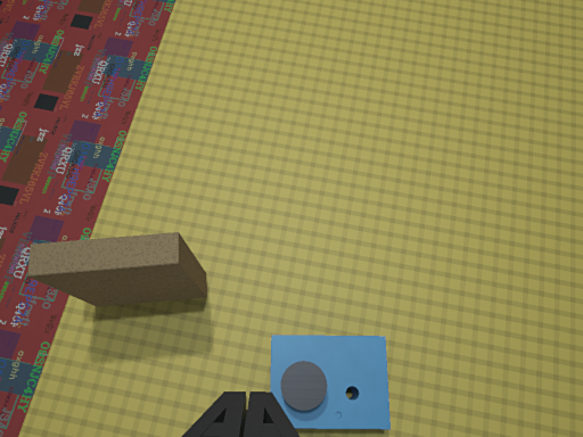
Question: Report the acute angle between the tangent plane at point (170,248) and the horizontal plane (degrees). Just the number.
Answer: 0

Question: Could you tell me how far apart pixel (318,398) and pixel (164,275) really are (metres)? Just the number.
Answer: 0.173

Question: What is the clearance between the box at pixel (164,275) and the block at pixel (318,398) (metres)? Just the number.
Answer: 0.085

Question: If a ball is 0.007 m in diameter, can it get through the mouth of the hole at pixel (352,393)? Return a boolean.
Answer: true

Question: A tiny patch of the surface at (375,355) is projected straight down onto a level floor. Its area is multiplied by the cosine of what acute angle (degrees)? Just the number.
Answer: 0

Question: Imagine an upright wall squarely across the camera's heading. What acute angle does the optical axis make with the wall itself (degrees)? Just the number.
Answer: 20

